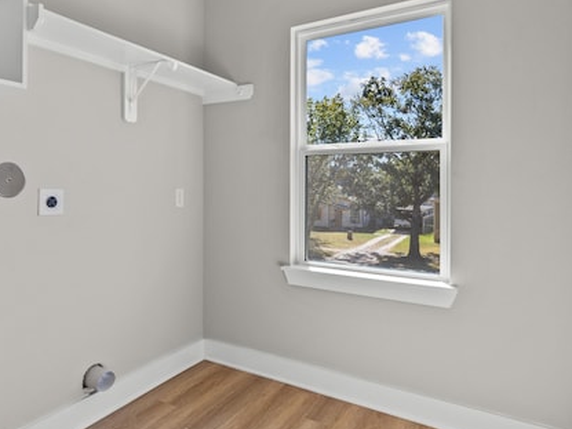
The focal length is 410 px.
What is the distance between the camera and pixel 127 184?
2138mm

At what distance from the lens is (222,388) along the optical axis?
2.40 m

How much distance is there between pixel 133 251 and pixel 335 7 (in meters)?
1.76

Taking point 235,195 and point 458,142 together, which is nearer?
point 458,142

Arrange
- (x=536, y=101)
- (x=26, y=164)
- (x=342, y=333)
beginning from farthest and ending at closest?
(x=342, y=333), (x=536, y=101), (x=26, y=164)

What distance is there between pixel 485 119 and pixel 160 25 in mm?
1807

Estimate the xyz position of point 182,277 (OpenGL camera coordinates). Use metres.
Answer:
(-0.67, -0.41, -2.60)

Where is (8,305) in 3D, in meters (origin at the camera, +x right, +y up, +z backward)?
(-1.16, -0.38, -1.59)

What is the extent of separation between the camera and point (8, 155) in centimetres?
156

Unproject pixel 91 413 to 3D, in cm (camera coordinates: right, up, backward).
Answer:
(-96, -98, -195)

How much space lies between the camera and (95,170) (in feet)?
6.38

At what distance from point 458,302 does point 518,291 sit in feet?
0.82

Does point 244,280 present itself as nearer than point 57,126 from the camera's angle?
No

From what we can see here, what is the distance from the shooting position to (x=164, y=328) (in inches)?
96.5

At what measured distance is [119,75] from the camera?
2038 millimetres

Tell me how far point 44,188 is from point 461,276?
1.98 m

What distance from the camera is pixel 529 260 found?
6.65ft

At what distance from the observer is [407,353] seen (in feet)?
7.42

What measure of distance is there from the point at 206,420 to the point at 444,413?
3.83 ft

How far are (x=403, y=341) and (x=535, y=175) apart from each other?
99 centimetres

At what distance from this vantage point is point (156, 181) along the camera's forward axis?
234cm

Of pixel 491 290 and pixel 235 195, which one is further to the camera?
pixel 235 195

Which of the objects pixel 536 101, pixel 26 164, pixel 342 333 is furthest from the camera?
pixel 342 333
